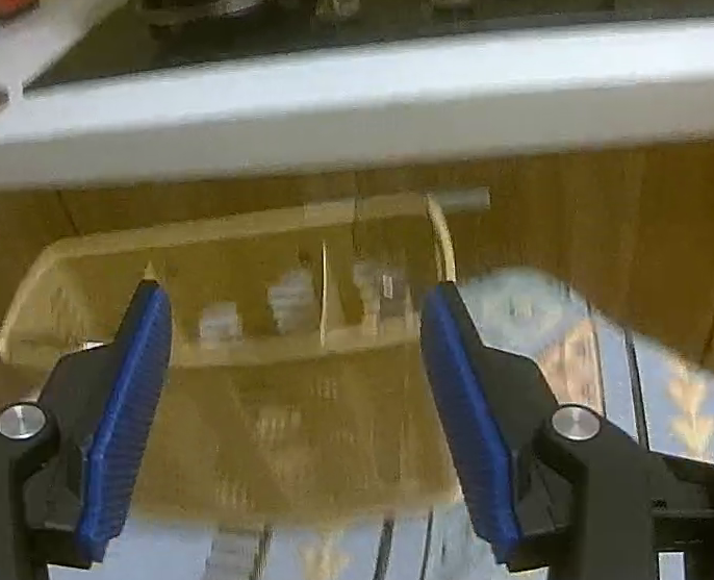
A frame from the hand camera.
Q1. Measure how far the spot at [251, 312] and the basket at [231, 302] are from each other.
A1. The segment joining the spot at [251, 312] and the basket at [231, 302] has a length of 1.1 cm.

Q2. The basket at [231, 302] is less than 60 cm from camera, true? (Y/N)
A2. Y

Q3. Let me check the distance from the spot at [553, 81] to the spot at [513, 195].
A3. The Euclidean distance from the spot at [553, 81] to the spot at [513, 195] measures 9.9 cm.

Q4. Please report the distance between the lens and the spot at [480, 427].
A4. In camera coordinates, the spot at [480, 427] has a depth of 8.8 cm.

